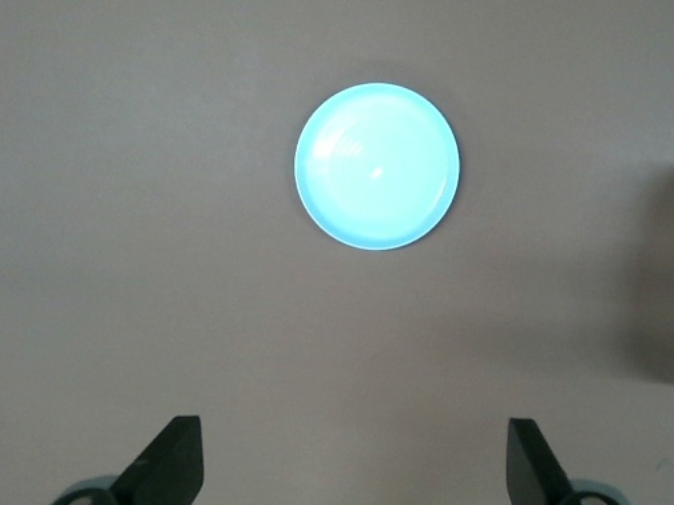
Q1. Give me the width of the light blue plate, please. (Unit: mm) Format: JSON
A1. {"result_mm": 186}

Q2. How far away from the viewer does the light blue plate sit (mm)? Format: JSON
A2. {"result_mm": 595}

